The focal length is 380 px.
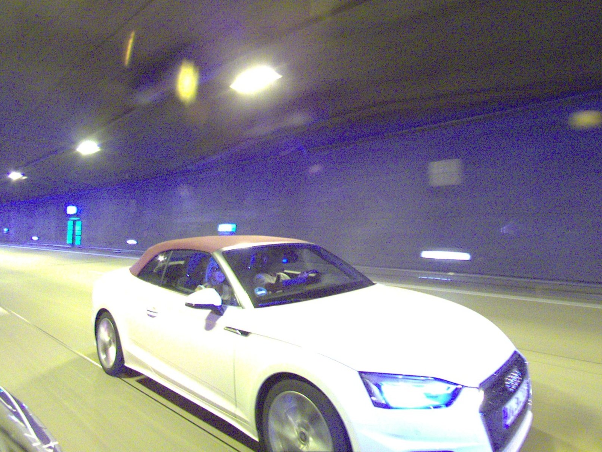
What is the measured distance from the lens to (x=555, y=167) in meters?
8.51

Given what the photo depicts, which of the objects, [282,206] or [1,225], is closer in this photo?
[282,206]

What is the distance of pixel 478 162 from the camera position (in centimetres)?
969

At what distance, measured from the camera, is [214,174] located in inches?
710

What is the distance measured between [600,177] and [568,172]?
602 millimetres

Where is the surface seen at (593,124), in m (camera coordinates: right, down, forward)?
(6.49, -2.18, 8.04)

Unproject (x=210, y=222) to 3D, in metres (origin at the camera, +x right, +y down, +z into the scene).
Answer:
(-4.31, -0.19, 18.19)

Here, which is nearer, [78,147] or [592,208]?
[592,208]

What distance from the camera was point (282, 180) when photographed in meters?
14.8

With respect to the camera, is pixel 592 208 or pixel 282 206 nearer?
pixel 592 208

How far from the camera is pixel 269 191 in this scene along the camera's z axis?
15330 millimetres

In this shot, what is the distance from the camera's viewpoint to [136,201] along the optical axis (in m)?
23.6

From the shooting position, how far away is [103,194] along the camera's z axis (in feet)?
89.0

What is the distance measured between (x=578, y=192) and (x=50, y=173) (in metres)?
26.2

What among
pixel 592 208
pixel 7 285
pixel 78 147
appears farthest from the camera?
pixel 78 147

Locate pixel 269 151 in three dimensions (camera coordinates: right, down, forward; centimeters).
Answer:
(-127, -295, 1545)

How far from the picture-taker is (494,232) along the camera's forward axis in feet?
30.8

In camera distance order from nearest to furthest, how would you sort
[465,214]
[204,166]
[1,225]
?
[465,214]
[204,166]
[1,225]

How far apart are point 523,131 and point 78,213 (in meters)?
31.2

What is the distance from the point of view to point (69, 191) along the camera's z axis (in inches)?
1195

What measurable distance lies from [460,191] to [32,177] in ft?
87.0

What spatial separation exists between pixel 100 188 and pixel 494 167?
26321 millimetres

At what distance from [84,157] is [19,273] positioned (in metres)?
6.65
